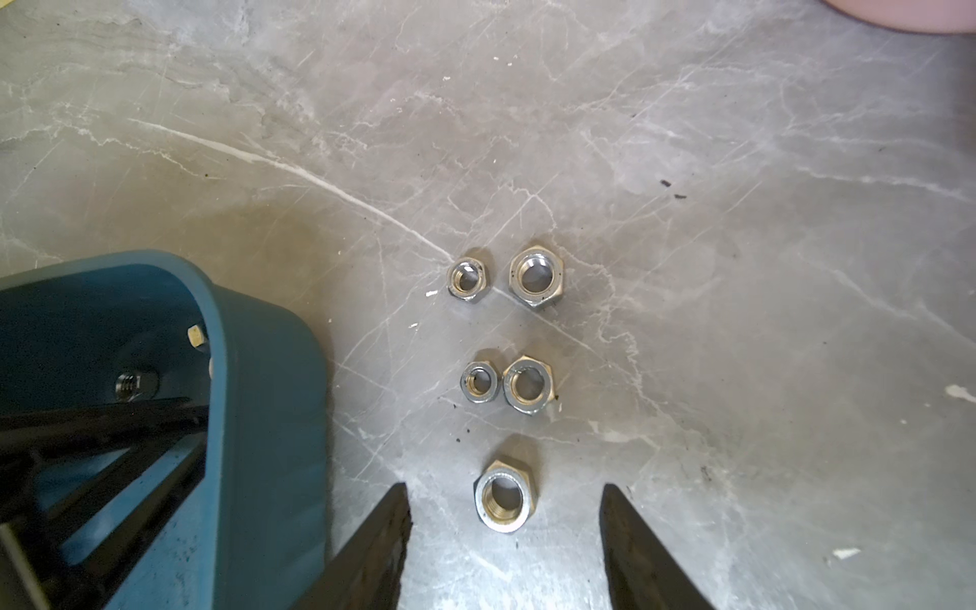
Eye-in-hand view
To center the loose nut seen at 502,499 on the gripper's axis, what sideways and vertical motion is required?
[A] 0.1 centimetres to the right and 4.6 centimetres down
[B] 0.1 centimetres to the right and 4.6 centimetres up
[A]
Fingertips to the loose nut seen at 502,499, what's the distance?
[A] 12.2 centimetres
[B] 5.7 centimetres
[B]
